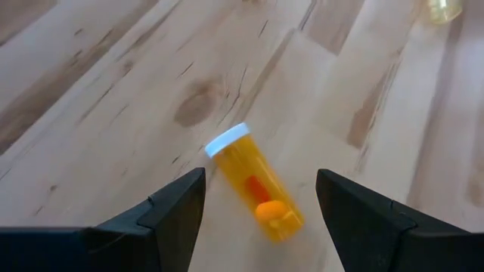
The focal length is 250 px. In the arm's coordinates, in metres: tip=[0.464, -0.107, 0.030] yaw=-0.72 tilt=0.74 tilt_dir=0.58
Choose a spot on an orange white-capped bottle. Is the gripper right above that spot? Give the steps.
Orange white-capped bottle: at (234, 152)
Spot straight below the gripper: (248, 190)
Error right in the image ≈ -0.010 m
Error up in the image ≈ 0.019 m
Image right, in the arm's axes = (cos(yaw), sin(yaw)) = (cos(-0.72), sin(-0.72)) = (0.752, -0.659)
Image up, in the arm's axes = (-sin(yaw), cos(yaw)) = (0.659, 0.752)
Move = error right × image right + error up × image up = -0.010 × (0.752, -0.659) + 0.019 × (0.659, 0.752) = (0.005, 0.021) m
New position = tip + move = (0.464, -0.107) + (0.005, 0.021) = (0.469, -0.086) m
Distance to move = √(0.005² + 0.021²) = 0.022 m
Lined up (within 0.02 m)? 0.022 ≥ 0.02, so no
